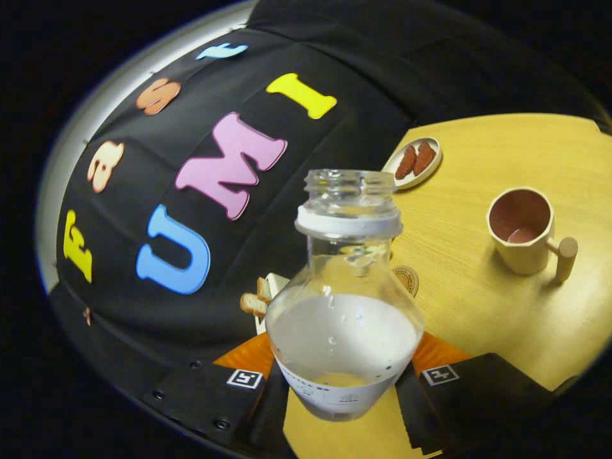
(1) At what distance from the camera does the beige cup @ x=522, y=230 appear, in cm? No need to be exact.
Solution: 18 cm
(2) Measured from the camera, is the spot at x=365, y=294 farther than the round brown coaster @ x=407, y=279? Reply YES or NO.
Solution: NO
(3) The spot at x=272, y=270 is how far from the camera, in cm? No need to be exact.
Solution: 74 cm
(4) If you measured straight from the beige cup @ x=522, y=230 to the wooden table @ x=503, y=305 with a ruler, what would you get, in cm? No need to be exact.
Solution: 13 cm
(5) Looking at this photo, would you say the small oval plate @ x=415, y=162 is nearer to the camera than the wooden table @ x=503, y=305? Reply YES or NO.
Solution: NO
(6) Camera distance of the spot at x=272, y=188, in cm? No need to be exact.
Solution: 72 cm
